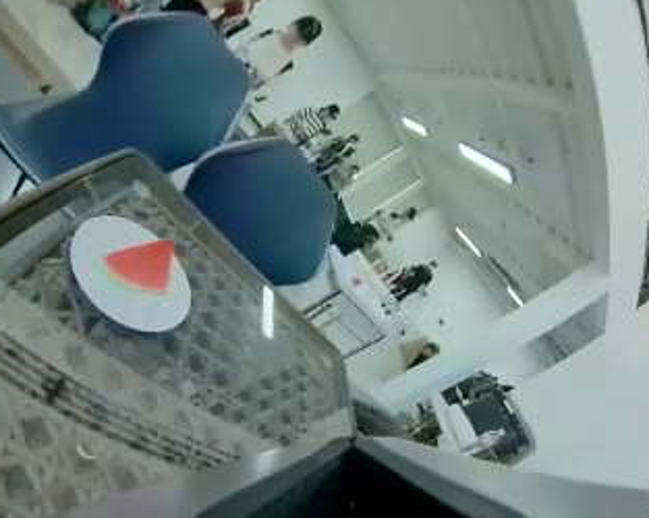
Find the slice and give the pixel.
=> [148, 266]
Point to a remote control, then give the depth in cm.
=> Not in frame.
